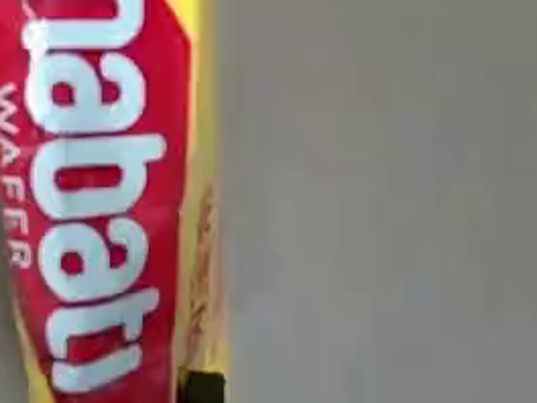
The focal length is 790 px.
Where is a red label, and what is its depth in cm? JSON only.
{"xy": [78, 43], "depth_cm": 8.4}
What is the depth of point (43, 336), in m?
0.095
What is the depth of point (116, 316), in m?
0.096
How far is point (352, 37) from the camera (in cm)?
22.0
